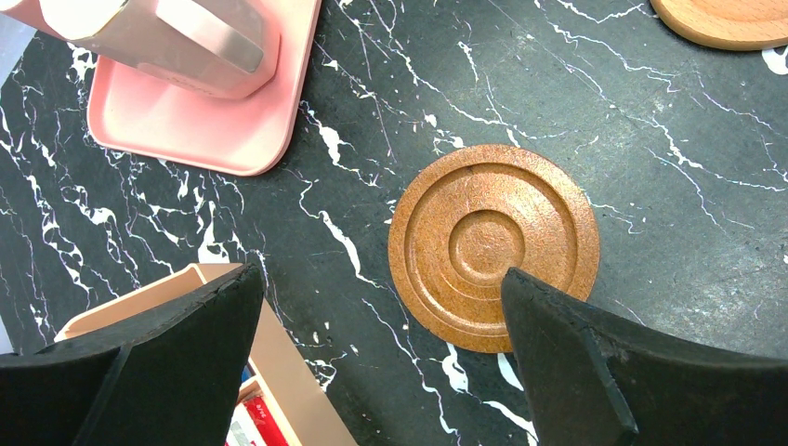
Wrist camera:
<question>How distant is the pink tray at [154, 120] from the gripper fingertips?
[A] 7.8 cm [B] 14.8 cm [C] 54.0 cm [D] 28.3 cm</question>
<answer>D</answer>
